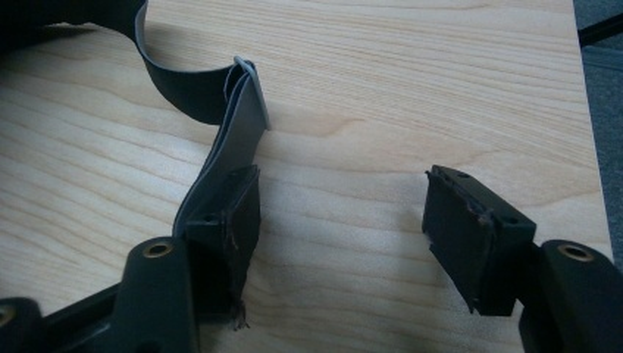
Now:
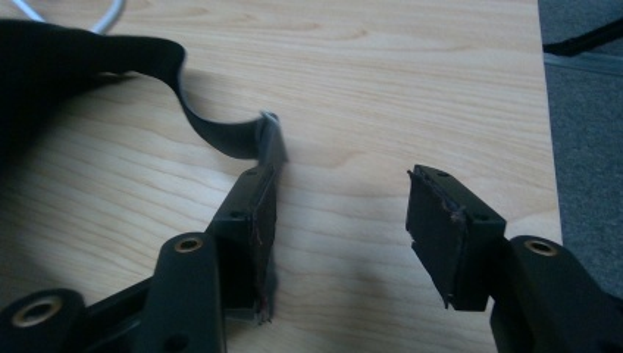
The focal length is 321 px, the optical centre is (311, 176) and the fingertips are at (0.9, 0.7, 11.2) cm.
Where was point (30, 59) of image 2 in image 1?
out of view
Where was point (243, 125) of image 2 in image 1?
[209, 75]
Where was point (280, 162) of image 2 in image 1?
[260, 130]
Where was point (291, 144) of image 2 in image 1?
[274, 109]
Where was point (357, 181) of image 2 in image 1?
[354, 153]
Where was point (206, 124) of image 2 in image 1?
[166, 74]
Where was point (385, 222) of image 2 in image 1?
[388, 204]
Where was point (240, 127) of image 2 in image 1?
[206, 77]
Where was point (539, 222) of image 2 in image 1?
[579, 207]
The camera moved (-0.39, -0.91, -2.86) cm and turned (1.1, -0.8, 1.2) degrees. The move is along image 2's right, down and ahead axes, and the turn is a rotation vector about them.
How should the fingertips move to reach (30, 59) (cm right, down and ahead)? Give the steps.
Match in image 1: out of view, so can't triangulate
Estimated depth: about 16.3 cm
Right of the camera = (x - centre x) * depth / focal length = (30 - 311) * 16.3 / 321 = -14.3 cm
Down from the camera = (y - centre y) * depth / focal length = (59 - 176) * 16.3 / 321 = -5.9 cm
Offset = (right, down, depth) - fingertips = (-14.3, -5.9, 16.3) - (0.9, 0.7, 11.2) = (-15.2, -6.6, 5.1) cm
Would closing now pinch that exact spot? no
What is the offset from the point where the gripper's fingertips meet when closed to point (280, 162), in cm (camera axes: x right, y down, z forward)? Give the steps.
Match in image 1: (260, 130)
Lens distortion: small
Corrected for the turn = (260, 130) rotated by (-1.1, 0.8, -1.2) degrees = (264, 137)
Disparity in y = 137 - 162 = -25 px
Pixels from centre = 137 - 176 = -39 px
Depth = (focal length * move down - pixels from centre * move ahead) / disparity = (321 * (-0.91) - (-39) * (-2.86)) / (-25) = (-292.11 - 111.54) / (-25) = -403.65 / (-25) = 16.1 cm
Right of the camera = (x - centre x) * depth / focal length = (280 - 311) * 16.1 / 321 = -1.6 cm
Down from the camera = (y - centre y) * depth / focal length = (162 - 176) * 16.1 / 321 = -0.7 cm
Offset = (right, down, depth) - fingertips = (-1.6, -0.7, 16.1) - (0.9, 0.7, 11.2) = (-2.5, -1.4, 4.9) cm
Would closing now pinch that exact spot? no
